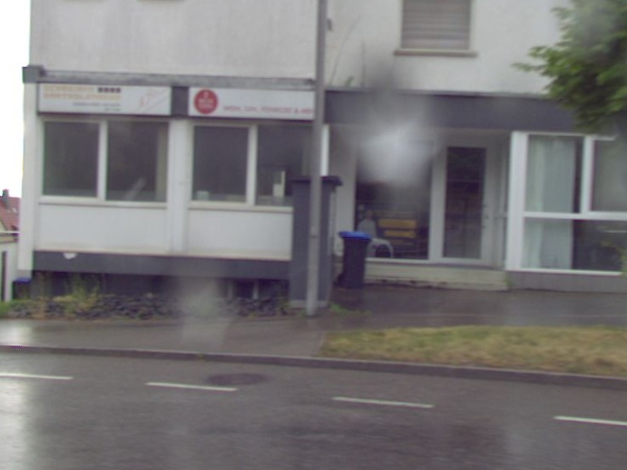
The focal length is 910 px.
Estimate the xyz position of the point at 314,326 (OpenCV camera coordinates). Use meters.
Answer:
(0.01, 1.18, 12.08)

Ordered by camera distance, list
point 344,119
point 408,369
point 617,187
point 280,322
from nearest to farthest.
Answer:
point 408,369, point 280,322, point 344,119, point 617,187

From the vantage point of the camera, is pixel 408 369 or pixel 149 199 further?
pixel 149 199

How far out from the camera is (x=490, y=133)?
16.9 meters

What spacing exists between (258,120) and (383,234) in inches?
146

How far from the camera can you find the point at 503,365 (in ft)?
30.3

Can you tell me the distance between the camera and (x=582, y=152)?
15965 millimetres

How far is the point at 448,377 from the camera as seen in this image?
9.21 m

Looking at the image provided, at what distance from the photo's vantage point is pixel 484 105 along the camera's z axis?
16022 millimetres

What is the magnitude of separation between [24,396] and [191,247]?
4.04 m

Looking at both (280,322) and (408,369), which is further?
(280,322)

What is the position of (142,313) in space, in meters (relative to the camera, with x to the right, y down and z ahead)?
(-2.64, 1.17, 13.82)

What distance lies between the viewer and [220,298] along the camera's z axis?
16.5 meters

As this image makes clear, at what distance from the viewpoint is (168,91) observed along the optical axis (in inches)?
633

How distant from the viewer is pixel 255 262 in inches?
638

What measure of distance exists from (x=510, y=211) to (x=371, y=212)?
124 inches

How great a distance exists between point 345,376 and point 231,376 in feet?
3.90

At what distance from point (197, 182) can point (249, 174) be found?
3.13 feet

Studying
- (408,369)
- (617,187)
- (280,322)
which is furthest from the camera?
(617,187)

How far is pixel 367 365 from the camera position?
9.70 meters

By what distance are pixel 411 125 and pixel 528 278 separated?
3311 millimetres

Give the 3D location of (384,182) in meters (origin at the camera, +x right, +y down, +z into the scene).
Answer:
(1.88, -1.36, 24.23)

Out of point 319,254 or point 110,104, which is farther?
point 110,104
